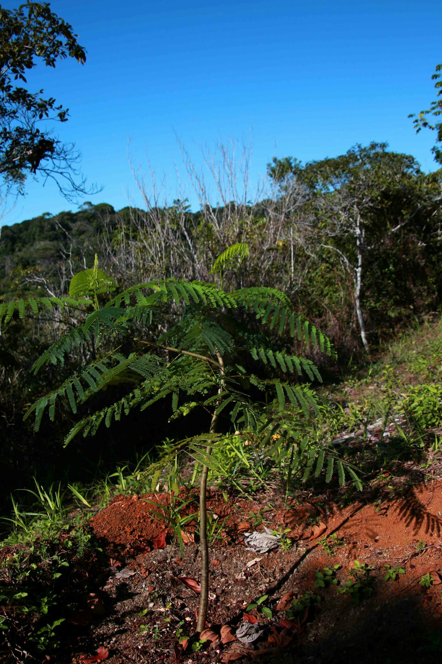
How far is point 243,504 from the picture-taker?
3.15 meters

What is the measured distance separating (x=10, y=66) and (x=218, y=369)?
4139mm

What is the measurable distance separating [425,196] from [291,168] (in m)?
2.42

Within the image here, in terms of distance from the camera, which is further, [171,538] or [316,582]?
[171,538]

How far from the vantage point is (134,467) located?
4.61 m

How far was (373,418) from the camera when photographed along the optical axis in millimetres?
3977

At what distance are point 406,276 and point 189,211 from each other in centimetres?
384

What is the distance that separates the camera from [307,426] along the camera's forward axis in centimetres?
240

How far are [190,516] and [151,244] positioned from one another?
4.69 metres

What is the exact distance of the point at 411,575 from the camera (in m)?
2.18

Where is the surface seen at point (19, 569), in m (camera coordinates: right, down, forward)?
(-1.04, 1.22, 2.48)

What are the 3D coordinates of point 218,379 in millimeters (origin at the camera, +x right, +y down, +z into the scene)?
(-9, 190, 1909)

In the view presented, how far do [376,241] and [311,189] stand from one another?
4.53 feet

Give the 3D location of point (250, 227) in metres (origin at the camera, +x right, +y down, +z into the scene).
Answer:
(0.42, -1.50, 6.86)

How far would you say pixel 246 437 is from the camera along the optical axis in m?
2.87

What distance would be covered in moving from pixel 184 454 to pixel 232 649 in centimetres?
238

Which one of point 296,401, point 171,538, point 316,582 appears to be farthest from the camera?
point 171,538

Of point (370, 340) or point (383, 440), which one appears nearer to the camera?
point (383, 440)

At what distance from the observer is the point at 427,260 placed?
26.9 ft

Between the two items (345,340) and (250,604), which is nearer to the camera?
(250,604)

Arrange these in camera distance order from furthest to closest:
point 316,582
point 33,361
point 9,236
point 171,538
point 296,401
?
point 9,236 > point 33,361 > point 171,538 > point 316,582 > point 296,401

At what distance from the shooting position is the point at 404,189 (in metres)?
7.62

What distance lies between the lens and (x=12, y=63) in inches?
176
